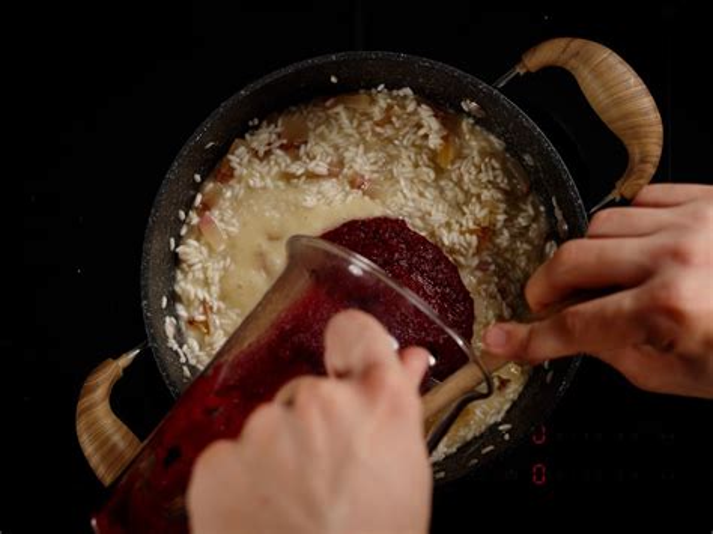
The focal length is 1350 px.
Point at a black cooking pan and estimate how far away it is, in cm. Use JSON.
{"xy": [447, 94], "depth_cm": 76.6}
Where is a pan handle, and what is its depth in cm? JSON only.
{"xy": [609, 103], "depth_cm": 72.6}
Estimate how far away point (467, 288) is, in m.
0.759
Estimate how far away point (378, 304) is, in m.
0.632
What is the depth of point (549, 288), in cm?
64.7
